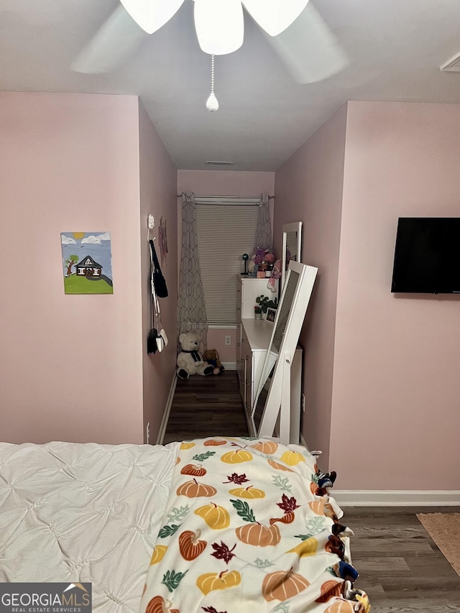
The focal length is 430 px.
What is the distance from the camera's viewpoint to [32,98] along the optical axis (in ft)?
7.88

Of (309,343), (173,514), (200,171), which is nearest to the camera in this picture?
(173,514)

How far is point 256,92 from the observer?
228 cm

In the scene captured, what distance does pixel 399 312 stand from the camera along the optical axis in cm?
261

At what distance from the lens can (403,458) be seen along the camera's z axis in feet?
9.04

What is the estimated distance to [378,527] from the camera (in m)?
2.56

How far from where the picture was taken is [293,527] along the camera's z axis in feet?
4.76

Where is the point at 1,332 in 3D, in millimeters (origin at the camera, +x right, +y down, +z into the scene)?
(-1382, 157, 2582)

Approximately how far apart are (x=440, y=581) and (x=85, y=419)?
84.8 inches

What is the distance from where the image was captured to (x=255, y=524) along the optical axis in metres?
1.44

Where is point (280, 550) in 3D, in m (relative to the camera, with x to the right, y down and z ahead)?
(0.16, 0.77, 1.35)

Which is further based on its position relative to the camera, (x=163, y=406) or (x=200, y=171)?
(x=200, y=171)

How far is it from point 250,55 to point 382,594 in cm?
257

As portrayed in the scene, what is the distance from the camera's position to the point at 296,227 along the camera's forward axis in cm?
363

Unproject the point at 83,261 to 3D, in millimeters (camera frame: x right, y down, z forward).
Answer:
(-877, -266, 2543)

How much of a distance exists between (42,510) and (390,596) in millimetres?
1682

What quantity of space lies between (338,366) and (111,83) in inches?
80.6

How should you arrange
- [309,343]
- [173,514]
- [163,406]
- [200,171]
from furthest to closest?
[200,171] → [163,406] → [309,343] → [173,514]

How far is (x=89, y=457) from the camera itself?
189 centimetres

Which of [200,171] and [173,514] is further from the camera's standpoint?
[200,171]

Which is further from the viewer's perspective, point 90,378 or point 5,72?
point 90,378

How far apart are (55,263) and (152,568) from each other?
1.81 m

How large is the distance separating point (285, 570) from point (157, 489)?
638 millimetres
